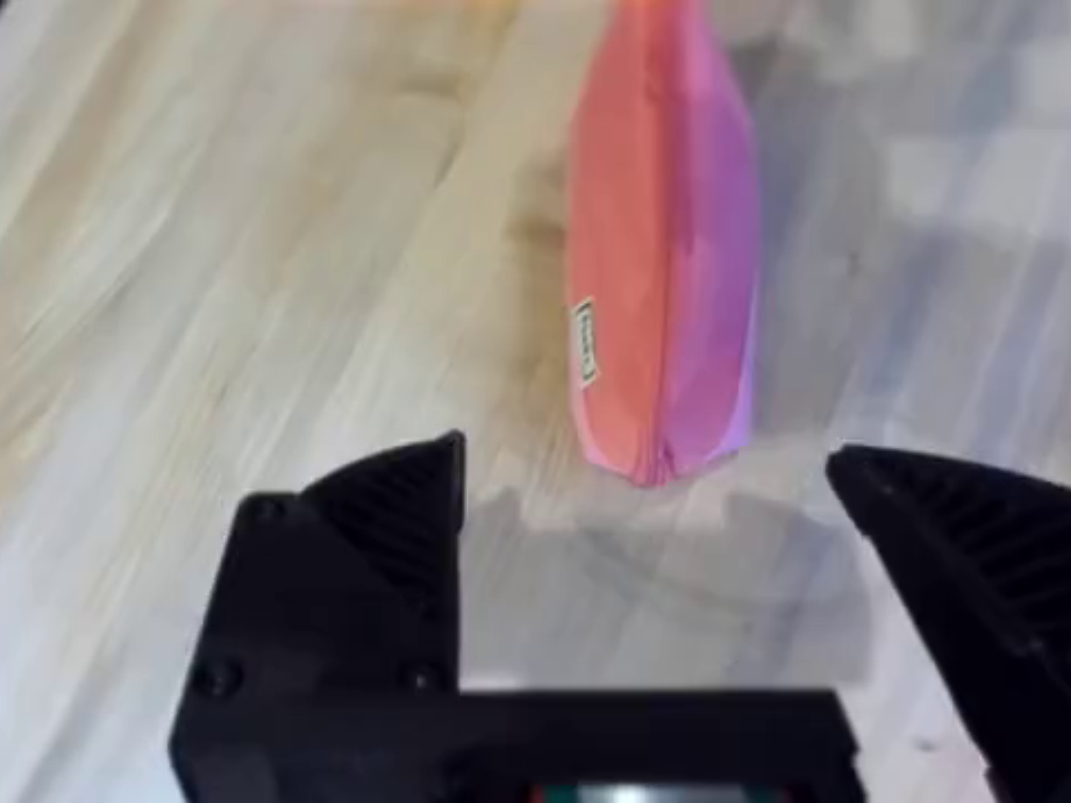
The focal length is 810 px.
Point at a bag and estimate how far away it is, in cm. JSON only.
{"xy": [663, 266], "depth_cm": 32.0}
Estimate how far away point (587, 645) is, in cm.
37.4
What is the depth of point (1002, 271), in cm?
38.3
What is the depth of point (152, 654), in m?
0.405
